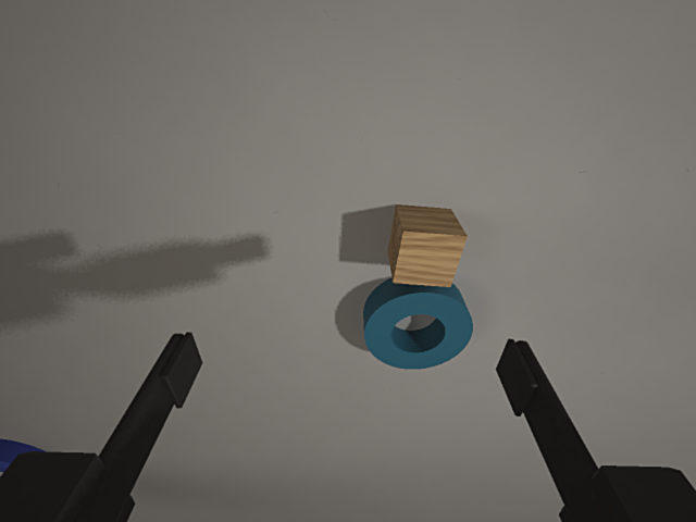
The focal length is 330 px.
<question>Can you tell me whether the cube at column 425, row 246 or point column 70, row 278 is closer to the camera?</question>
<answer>cube at column 425, row 246</answer>
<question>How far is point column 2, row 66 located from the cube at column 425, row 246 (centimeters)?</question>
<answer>19.4</answer>
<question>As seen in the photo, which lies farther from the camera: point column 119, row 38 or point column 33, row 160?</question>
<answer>point column 33, row 160</answer>
